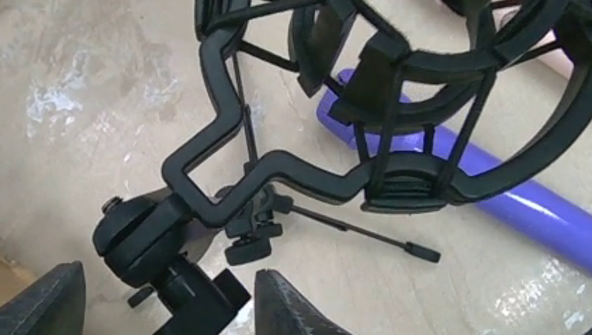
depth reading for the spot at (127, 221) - 0.124m
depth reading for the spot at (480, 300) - 0.427m
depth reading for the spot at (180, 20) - 0.435m
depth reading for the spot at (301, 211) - 0.424m
